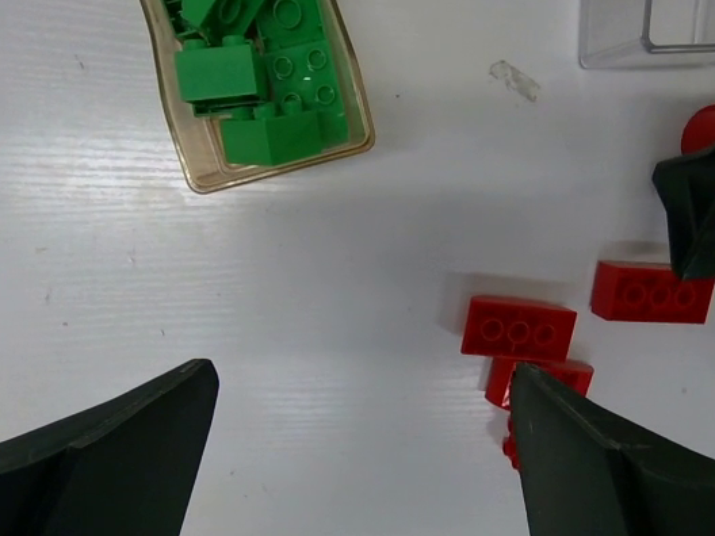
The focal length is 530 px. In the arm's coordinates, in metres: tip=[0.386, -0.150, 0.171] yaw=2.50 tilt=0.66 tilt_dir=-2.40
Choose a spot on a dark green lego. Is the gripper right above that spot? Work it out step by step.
Dark green lego: at (301, 71)
Spot straight below the gripper: (325, 280)
Error right in the picture ≈ -0.012 m
Error up in the picture ≈ 0.105 m
Picture right, in the arm's axes = (cos(yaw), sin(yaw)) = (cos(2.50), sin(2.50)) = (-0.801, 0.598)
Picture up, in the arm's axes = (-sin(yaw), cos(yaw)) = (-0.598, -0.801)
Move = error right × picture right + error up × picture up = -0.012 × (-0.801, 0.598) + 0.105 × (-0.598, -0.801) = (-0.053, -0.091) m
New position = tip + move = (0.386, -0.150) + (-0.053, -0.091) = (0.333, -0.241) m
Distance to move = √((-0.053)² + (-0.091)²) = 0.105 m
Lined up (within 0.02 m)? 0.105 ≥ 0.02, so no
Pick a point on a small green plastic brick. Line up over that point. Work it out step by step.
Small green plastic brick: at (264, 136)
Spot straight below the gripper: (325, 280)
Error right in the picture ≈ -0.027 m
Error up in the picture ≈ 0.072 m
Picture right, in the arm's axes = (cos(yaw), sin(yaw)) = (cos(2.50), sin(2.50)) = (-0.801, 0.598)
Picture up, in the arm's axes = (-sin(yaw), cos(yaw)) = (-0.598, -0.801)
Move = error right × picture right + error up × picture up = -0.027 × (-0.801, 0.598) + 0.072 × (-0.598, -0.801) = (-0.021, -0.074) m
New position = tip + move = (0.386, -0.150) + (-0.021, -0.074) = (0.365, -0.224) m
Distance to move = √((-0.021)² + (-0.074)²) = 0.077 m
Lined up already (within 0.02 m)? 0.077 ≥ 0.02, so no
